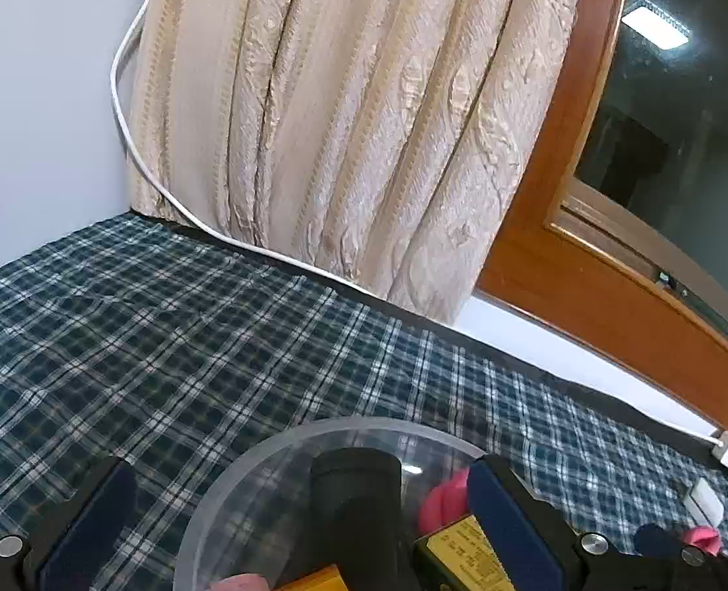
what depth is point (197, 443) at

21.4 centimeters

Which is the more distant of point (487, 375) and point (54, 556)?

Point (487, 375)

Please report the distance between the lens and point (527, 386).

42.0 centimeters

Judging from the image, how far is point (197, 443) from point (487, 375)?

30.2 centimeters

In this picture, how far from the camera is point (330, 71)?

33.8 centimeters

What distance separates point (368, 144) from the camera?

37.0 centimeters

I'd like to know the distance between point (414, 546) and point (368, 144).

33.3 centimeters

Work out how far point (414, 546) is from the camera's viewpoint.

16.7 centimeters

